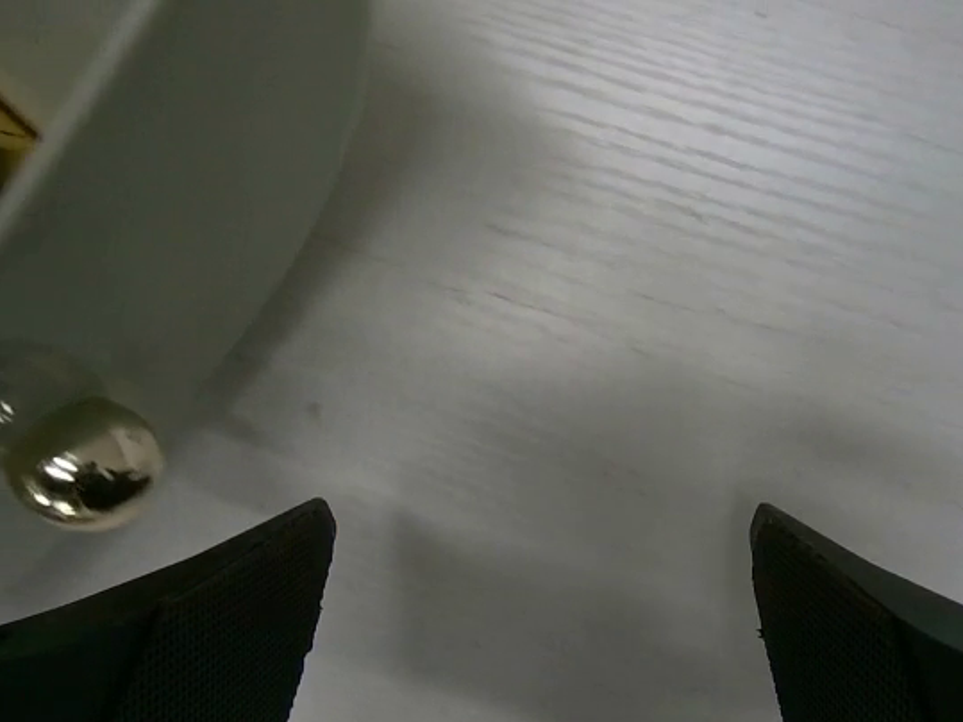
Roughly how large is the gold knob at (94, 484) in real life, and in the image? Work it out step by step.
Real size ~ 2.2 cm
Opposite edges: (57, 409), (115, 526)
Size in pixels = sqrt((115 - 57)**2 + (526 - 409)**2) = 131 px
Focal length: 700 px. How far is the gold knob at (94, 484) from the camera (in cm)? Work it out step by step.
Distance = focal length * real size / size in pixels = 700 * 2.2 / 131 = 11.8 cm
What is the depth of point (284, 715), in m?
0.126
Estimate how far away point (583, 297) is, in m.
0.160
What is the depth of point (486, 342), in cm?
16.5
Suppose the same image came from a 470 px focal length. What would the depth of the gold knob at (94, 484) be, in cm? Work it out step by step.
Distance = focal length * real size / size in pixels = 470 * 2.2 / 131 = 7.9 cm
